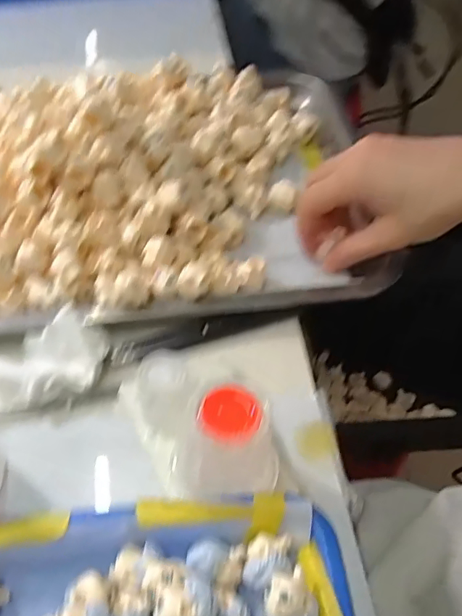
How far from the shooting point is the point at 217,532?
0.24 metres

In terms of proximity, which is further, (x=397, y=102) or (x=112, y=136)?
(x=397, y=102)

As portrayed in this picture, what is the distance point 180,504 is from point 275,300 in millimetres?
159

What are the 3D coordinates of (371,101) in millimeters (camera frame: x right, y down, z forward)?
(245, -348, 1060)

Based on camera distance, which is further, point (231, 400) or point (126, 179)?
point (126, 179)

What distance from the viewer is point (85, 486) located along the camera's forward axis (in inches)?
10.59

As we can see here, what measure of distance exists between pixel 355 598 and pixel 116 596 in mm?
122

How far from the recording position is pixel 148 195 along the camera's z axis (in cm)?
36.1

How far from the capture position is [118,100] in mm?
384

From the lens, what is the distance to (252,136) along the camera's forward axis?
439 millimetres

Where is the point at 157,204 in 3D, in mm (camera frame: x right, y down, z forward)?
(-49, -62, 353)

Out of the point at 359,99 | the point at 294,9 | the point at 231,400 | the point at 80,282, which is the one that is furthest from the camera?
the point at 359,99

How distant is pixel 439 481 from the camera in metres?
0.63

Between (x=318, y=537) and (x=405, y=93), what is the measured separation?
995 millimetres

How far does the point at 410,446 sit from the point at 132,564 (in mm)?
412

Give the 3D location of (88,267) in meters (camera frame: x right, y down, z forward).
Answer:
(-0.097, -0.024, 0.352)

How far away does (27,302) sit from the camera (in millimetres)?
342

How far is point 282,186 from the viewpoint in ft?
1.37

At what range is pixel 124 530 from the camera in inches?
9.08

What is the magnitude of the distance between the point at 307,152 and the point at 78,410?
296 mm

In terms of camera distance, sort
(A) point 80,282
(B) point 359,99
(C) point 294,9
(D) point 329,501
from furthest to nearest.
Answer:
(B) point 359,99, (C) point 294,9, (A) point 80,282, (D) point 329,501

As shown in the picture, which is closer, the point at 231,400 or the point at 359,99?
the point at 231,400
